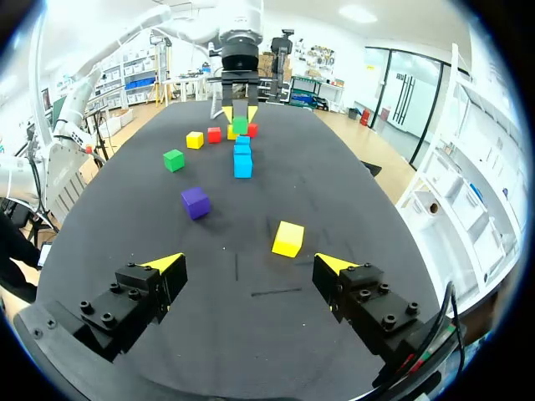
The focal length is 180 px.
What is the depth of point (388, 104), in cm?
301.4
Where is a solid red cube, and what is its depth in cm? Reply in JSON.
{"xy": [214, 133], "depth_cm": 39.6}
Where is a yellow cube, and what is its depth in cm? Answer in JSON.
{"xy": [288, 238], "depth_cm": 19.4}
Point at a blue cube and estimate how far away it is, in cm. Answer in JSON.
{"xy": [242, 160], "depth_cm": 30.6}
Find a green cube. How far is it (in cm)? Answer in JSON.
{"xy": [173, 159], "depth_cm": 29.7}
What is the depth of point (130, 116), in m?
2.379
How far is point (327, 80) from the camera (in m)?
3.670
